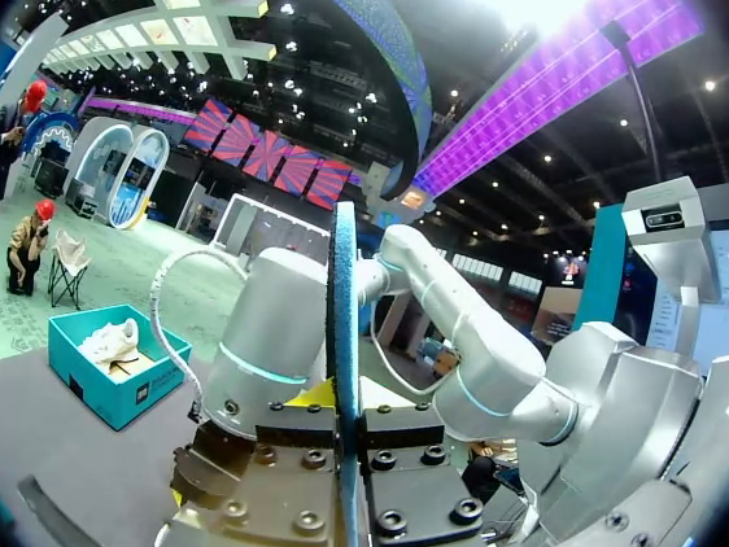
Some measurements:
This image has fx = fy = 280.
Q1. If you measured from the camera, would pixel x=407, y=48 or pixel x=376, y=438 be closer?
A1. pixel x=376, y=438

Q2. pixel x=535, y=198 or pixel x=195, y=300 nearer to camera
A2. pixel x=195, y=300

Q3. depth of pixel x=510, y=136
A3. 3.80 m

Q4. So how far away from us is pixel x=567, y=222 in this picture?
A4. 5.63 m

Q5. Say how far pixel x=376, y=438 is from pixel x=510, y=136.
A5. 5.09 m

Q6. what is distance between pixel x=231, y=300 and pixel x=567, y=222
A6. 8.02 m

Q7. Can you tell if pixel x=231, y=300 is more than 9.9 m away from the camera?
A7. no

